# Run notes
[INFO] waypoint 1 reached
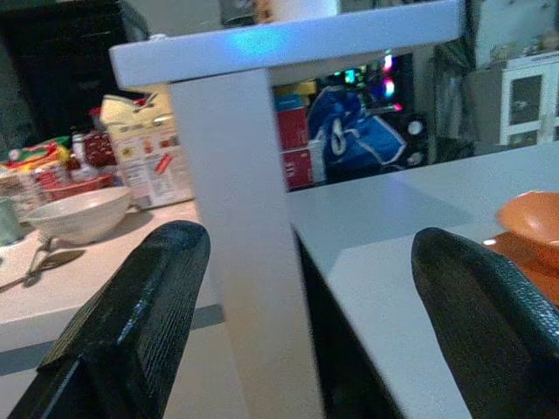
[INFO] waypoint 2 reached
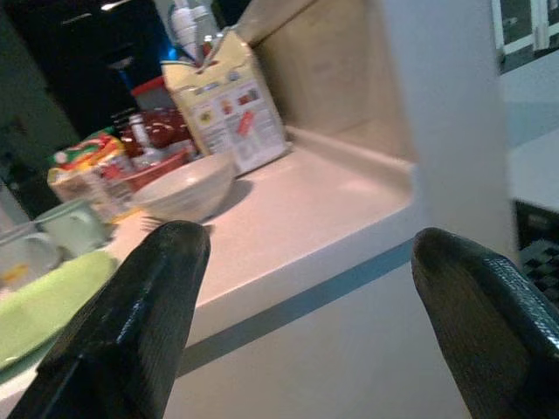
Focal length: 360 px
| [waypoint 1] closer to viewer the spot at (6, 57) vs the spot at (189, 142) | the spot at (189, 142) |
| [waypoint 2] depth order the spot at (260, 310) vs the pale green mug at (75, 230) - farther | the pale green mug at (75, 230) |
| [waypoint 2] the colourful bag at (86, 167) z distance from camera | 63.8cm |
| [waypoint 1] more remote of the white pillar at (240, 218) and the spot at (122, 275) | the white pillar at (240, 218) |
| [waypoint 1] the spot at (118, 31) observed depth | 81.7cm |
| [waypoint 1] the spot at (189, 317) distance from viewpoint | 8.8cm |
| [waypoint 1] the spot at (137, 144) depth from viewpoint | 63.1cm |
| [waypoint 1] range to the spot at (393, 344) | 34.3cm |
